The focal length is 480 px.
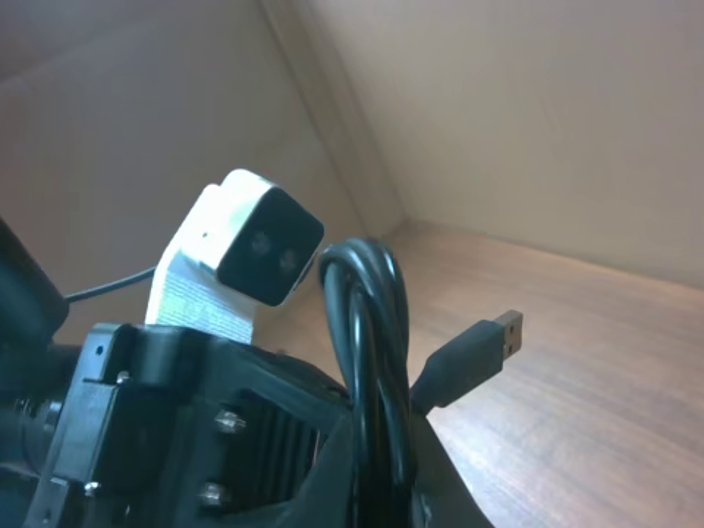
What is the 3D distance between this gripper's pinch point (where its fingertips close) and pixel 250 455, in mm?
81

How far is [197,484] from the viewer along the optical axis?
0.500 feet

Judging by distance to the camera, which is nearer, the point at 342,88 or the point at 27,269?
the point at 27,269

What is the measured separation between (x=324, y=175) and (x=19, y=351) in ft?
2.86

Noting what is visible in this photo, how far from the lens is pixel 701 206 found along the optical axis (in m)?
0.56

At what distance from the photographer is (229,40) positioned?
2.974 feet

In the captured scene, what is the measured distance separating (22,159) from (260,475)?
2.828ft

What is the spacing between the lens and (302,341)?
3.078ft

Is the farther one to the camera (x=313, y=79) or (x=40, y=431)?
(x=313, y=79)

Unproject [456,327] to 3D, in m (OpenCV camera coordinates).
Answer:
(0.174, 0.105, 0.772)

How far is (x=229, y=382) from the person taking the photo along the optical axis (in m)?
0.16

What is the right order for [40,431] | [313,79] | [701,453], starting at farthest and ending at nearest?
[313,79]
[701,453]
[40,431]

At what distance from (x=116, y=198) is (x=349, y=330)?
898 mm

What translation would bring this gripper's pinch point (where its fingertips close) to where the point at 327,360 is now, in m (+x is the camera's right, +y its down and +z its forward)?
(-0.048, 0.136, 0.758)

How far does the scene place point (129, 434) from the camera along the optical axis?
15.1cm

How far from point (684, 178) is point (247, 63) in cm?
76.7

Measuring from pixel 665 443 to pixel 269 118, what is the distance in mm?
845

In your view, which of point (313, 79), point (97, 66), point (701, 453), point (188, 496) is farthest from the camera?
point (313, 79)

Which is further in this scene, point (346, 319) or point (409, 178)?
point (409, 178)

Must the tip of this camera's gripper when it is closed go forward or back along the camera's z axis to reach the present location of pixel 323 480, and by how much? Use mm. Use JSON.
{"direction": "back", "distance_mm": 28}

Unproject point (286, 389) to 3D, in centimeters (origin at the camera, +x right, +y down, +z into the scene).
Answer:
(-2.0, 4.0, 15.3)

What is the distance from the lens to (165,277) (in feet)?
0.61

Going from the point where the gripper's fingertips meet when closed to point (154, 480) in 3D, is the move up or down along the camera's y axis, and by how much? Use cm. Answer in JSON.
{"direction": "down", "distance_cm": 3.3}

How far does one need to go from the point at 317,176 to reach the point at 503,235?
409mm

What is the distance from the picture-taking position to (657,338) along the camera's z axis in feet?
1.91

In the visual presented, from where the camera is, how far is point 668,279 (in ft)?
2.13

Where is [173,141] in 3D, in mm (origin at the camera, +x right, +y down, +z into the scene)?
(-325, -226, 899)
